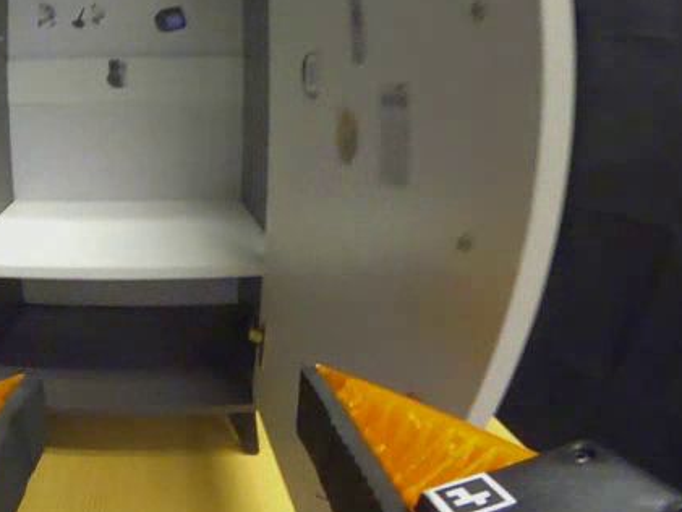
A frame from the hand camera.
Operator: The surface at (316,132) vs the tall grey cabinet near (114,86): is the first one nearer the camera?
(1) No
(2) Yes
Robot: 2
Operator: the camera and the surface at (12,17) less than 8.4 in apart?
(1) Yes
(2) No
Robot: 2
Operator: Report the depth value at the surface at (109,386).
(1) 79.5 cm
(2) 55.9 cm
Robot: 2
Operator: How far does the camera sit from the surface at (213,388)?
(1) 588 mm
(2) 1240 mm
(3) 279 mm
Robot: 1
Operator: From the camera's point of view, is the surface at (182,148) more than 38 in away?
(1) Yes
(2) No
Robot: 2
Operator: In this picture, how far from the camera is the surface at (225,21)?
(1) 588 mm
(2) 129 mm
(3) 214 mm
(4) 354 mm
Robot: 1
